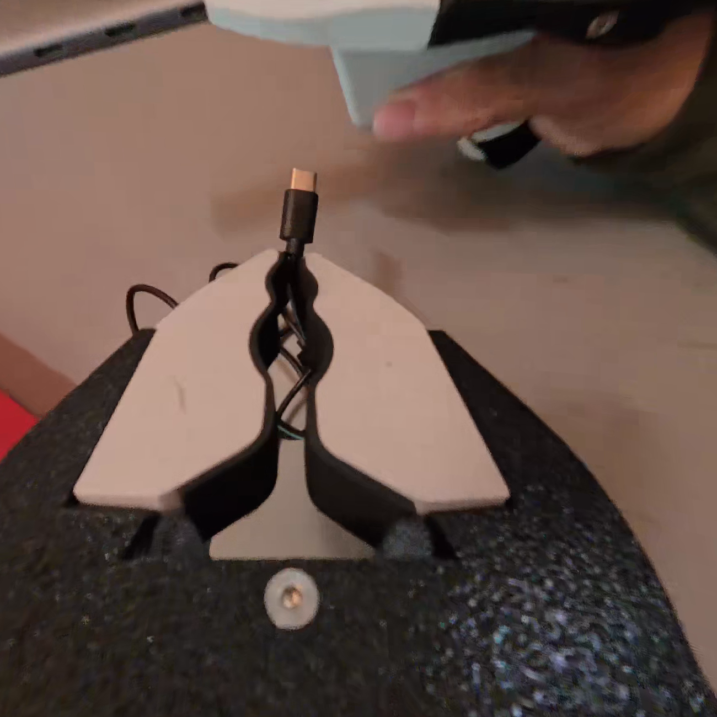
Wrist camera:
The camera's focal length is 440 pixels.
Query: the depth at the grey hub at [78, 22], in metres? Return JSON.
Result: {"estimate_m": 0.096}
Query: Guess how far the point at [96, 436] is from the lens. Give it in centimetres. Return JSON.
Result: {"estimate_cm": 6.9}
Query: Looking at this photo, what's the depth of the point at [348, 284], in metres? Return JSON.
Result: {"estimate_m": 0.108}
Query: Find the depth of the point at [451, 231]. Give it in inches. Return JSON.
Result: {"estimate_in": 8.5}
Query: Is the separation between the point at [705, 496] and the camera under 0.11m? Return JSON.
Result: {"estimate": false}
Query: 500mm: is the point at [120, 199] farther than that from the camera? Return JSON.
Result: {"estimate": false}
